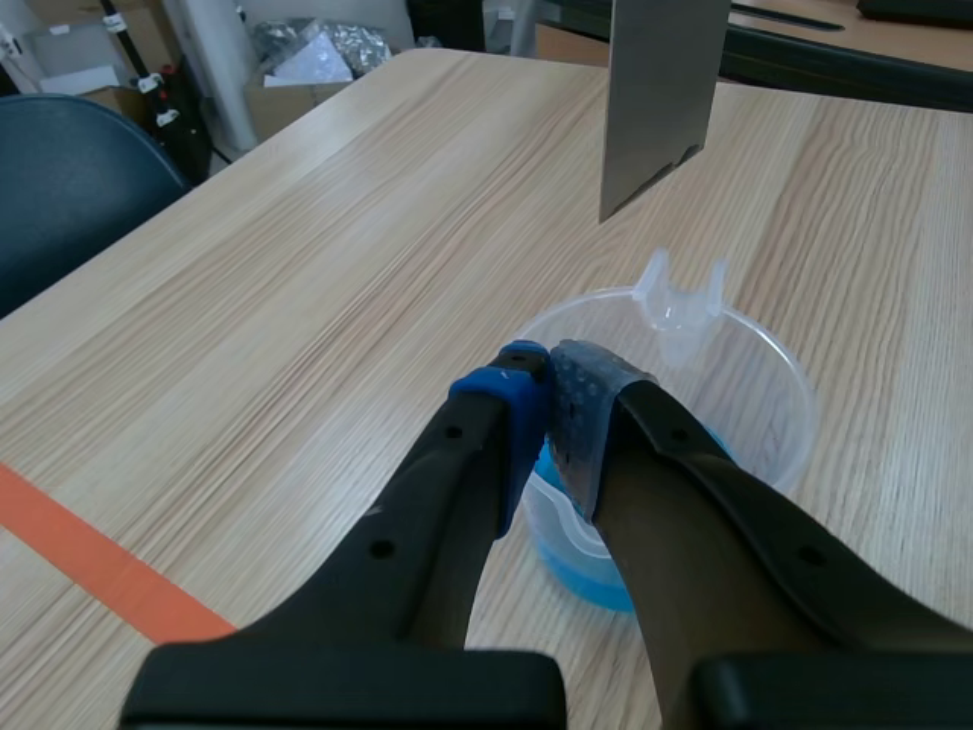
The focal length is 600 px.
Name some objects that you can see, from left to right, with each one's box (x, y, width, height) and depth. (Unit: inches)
1. orange tape strip: [0, 464, 234, 179]; 9.3 in
2. dark blue chair: [0, 94, 190, 224]; 17.8 in
3. black tripod: [102, 0, 111, 184]; 73.8 in
4. cardboard box: [245, 73, 106, 68]; 84.6 in
5. clear plastic bag: [252, 18, 140, 66]; 83.5 in
6. clear plastic cup: [518, 249, 298, 361]; 7.8 in

